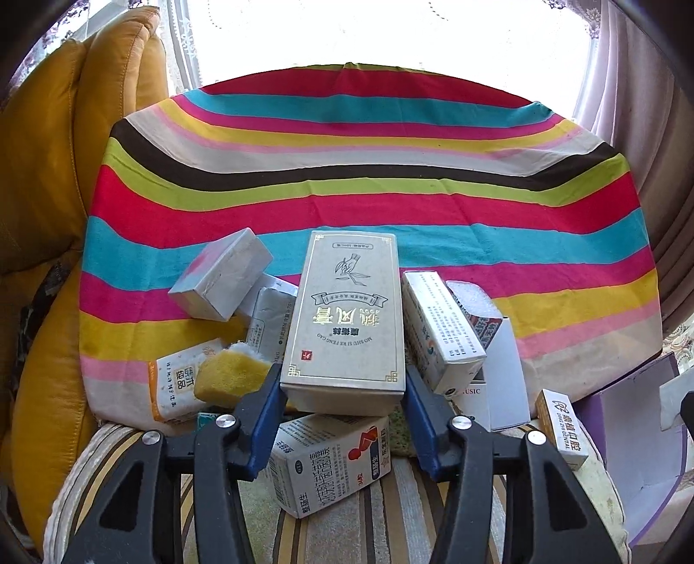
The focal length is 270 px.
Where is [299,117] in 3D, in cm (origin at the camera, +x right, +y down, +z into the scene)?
(-8.7, -36.8, 44.5)

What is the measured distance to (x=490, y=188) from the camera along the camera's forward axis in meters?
0.35

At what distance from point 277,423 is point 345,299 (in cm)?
6.3

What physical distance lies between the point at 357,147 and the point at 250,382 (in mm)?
433

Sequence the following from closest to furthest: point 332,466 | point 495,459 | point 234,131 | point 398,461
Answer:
point 495,459
point 332,466
point 398,461
point 234,131

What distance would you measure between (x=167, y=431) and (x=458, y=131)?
678mm

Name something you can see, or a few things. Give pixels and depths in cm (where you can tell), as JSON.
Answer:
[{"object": "yellow sponge", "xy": [230, 378], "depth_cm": 12.9}, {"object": "yellow leather seat", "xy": [48, 182]}, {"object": "bright striped cloth", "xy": [369, 174], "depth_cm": 36.2}]

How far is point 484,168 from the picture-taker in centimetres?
39.2

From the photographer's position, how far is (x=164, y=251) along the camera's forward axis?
0.28 meters

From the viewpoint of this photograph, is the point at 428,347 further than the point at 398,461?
No

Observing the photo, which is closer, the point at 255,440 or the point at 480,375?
the point at 255,440

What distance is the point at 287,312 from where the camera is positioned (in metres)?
0.16

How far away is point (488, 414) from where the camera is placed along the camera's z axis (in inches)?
4.96

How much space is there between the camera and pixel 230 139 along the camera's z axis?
39.1 cm

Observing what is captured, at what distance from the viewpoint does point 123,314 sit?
9.01 inches

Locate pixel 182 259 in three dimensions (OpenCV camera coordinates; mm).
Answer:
(-189, -49, 274)

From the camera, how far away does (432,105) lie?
1.438 feet

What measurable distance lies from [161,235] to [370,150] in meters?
0.36
